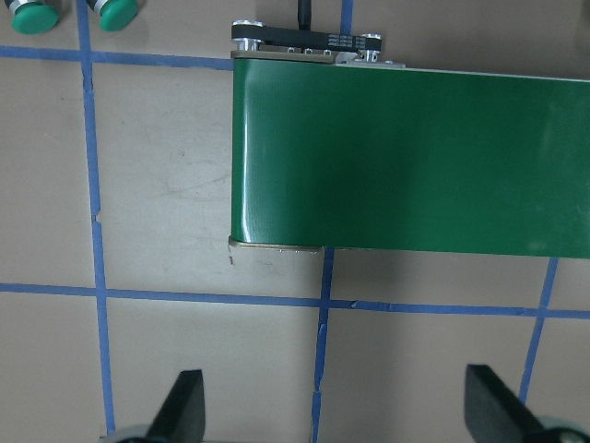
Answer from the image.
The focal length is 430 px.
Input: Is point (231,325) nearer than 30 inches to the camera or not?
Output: yes
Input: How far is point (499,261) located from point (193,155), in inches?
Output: About 13.2 inches, straight-line.
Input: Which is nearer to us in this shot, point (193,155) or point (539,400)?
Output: That would be point (193,155).
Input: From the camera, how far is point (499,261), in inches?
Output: Somewhere near 17.9 inches.
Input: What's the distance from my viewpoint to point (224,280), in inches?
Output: 18.0 inches.
